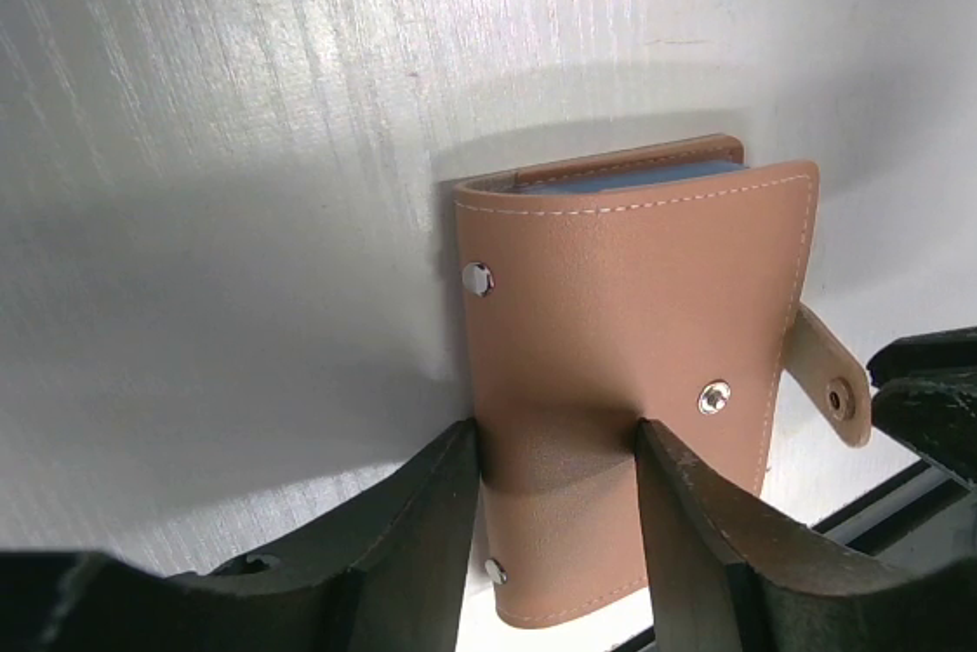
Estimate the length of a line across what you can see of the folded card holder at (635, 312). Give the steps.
Actual size ≈ 8.4 cm
Edges: (474, 408), (839, 345)
Apparent size = sqrt((839 - 474)^2 + (408 - 345)^2) = 370 px
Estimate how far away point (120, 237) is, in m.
0.104
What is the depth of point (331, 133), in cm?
11.3
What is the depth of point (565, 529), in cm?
15.4
